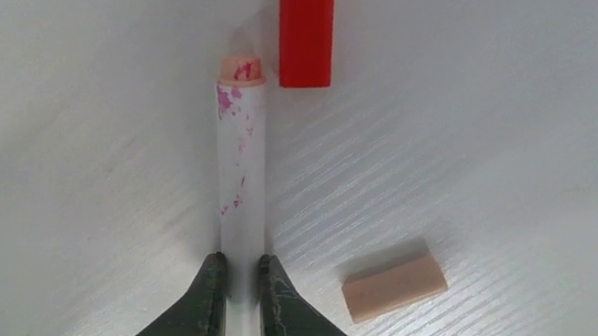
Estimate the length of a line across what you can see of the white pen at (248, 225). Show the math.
Actual span ≈ 1.3 cm
Endpoints: (221, 225), (264, 225)
Span in the image = 264 - 221 = 43 px
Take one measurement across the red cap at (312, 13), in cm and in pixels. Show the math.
Actual span ≈ 1.3 cm
Endpoints: (280, 13), (333, 13)
Span in the image = 333 - 280 = 53 px
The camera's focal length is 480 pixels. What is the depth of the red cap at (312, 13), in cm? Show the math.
Distance from the camera = focal length * actual span / span in the image = 480 * 1.3 / 53 = 11.8 cm
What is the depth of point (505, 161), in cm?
13.4
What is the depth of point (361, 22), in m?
0.121
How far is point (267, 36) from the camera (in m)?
0.123
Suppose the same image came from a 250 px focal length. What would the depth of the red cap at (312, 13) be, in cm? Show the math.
Distance from the camera = focal length * actual span / span in the image = 250 * 1.3 / 53 = 6.1 cm
